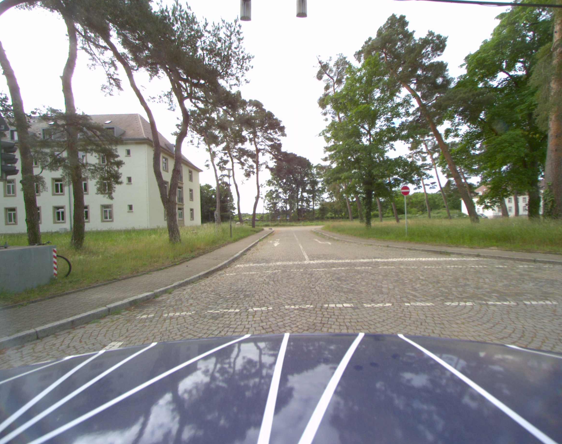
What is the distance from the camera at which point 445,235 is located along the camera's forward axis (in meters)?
11.0

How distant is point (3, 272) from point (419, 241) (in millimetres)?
15214

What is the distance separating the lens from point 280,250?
12.3 meters

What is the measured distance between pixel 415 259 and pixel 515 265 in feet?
10.1

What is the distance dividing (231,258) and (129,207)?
25207 millimetres

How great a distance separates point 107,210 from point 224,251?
24.9 meters

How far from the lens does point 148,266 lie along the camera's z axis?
7949 millimetres

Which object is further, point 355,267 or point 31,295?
point 355,267

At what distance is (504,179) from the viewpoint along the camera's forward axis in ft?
51.8

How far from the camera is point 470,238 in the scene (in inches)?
396

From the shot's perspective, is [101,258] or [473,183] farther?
[473,183]

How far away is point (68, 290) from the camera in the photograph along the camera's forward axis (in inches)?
216

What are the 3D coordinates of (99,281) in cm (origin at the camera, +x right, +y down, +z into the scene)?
(-495, 162, 619)

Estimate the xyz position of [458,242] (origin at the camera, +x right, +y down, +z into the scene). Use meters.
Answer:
(8.58, 0.98, 10.38)

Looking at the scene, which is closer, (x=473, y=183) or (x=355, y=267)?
(x=355, y=267)

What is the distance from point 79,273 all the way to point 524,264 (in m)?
14.4

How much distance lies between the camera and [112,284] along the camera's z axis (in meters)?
6.03

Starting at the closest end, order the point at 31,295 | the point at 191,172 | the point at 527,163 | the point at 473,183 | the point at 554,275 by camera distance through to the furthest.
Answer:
the point at 31,295 → the point at 554,275 → the point at 527,163 → the point at 191,172 → the point at 473,183

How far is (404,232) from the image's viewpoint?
13522 millimetres

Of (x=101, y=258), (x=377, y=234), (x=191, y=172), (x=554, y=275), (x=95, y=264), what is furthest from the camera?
(x=191, y=172)

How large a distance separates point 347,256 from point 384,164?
8.31 metres

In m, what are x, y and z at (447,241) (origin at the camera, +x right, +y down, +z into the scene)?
(8.36, 1.00, 10.81)

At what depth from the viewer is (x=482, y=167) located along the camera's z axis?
17421 mm
